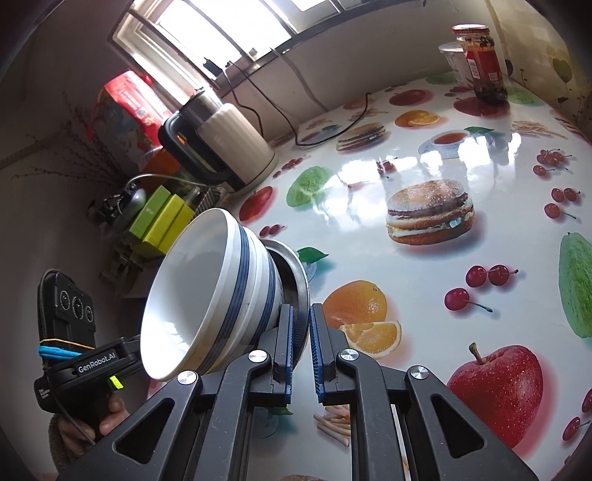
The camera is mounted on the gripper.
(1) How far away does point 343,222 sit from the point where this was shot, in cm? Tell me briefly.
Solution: Looking through the camera, point 343,222 is about 25.8 cm away.
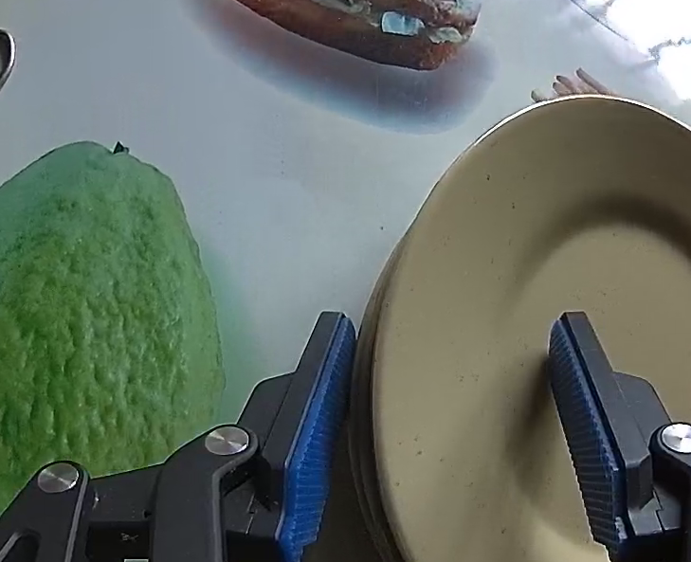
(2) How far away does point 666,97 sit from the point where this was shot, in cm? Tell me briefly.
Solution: Looking through the camera, point 666,97 is about 19.7 cm away.
